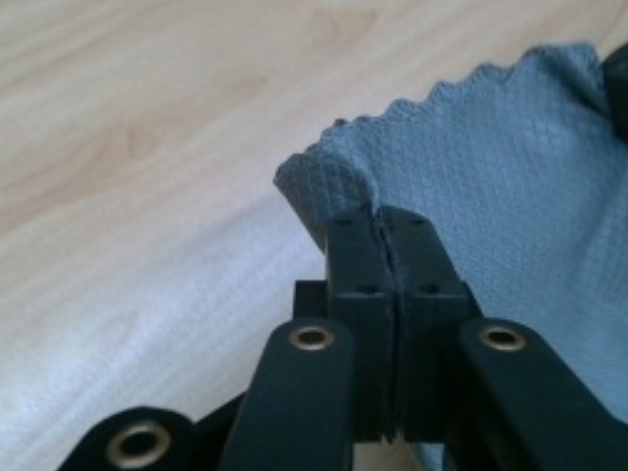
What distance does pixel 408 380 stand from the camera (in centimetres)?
7.7

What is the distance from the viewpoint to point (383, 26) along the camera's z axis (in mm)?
247

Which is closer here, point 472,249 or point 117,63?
point 472,249

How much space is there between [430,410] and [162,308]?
0.119 m

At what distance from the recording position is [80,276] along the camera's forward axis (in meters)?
0.179

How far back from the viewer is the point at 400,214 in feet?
0.331

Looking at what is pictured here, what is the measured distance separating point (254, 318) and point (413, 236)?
96 millimetres

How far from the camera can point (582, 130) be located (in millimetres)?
125

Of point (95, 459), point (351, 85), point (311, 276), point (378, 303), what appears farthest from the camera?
point (351, 85)

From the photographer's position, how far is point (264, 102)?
22.0 centimetres

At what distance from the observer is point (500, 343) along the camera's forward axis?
70 millimetres

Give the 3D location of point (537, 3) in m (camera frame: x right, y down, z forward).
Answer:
(0.113, -0.117, 0.266)

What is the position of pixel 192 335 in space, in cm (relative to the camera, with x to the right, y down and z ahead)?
(-3.9, 3.2, 17.4)

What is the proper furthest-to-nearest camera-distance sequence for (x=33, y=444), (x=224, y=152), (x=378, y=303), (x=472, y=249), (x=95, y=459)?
(x=224, y=152) → (x=33, y=444) → (x=472, y=249) → (x=378, y=303) → (x=95, y=459)

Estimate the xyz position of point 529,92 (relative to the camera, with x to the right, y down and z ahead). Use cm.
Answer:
(5.2, -3.4, 12.7)

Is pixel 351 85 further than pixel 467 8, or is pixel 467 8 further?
pixel 467 8

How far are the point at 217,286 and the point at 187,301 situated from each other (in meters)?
0.011

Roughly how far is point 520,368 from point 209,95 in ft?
0.603

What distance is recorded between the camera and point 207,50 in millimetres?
230

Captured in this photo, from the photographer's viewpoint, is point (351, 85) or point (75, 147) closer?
point (75, 147)

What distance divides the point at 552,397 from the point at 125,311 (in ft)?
0.477

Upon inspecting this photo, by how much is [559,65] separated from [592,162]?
2.4 centimetres

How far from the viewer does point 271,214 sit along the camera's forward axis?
0.197m
